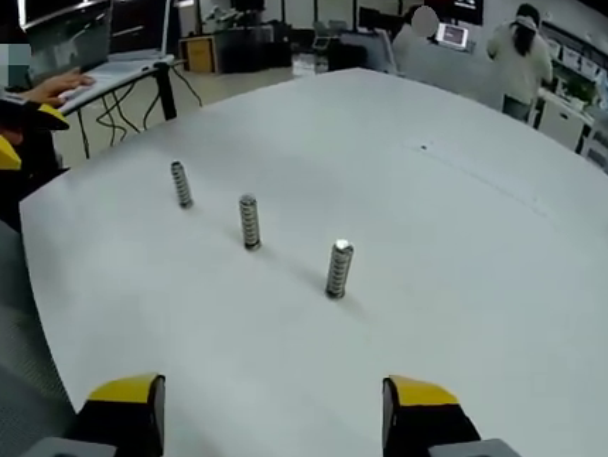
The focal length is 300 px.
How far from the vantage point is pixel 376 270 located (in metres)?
0.274

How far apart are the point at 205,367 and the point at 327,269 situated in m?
0.138

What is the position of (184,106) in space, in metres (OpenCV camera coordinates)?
(-1.336, -1.439, 3.074)

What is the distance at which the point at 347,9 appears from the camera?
4.733 meters

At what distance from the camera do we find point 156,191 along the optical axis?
37.3 cm

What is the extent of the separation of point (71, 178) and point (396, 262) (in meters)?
0.546

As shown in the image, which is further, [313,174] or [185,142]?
[185,142]

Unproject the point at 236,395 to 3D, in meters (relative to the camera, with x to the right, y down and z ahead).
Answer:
(-0.044, 0.116, 0.181)

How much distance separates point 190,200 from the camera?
343 millimetres

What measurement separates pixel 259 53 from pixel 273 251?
5.235 m

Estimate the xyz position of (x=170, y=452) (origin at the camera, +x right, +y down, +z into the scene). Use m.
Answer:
(-0.084, 0.148, 0.142)

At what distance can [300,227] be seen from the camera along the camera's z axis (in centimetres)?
31.8

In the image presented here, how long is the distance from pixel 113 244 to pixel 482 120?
0.882m

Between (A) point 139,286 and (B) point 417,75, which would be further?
(B) point 417,75

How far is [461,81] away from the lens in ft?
3.434

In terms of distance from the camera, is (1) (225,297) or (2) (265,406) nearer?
(2) (265,406)

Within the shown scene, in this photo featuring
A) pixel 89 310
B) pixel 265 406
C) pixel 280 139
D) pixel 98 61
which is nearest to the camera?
pixel 265 406

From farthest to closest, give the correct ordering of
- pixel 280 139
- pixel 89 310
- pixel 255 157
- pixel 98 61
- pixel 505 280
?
1. pixel 98 61
2. pixel 280 139
3. pixel 255 157
4. pixel 505 280
5. pixel 89 310

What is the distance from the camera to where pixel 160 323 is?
0.727 feet

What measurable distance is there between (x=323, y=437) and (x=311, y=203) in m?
0.254

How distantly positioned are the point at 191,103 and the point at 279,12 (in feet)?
10.015

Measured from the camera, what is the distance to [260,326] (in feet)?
0.741

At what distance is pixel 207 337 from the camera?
0.215 metres
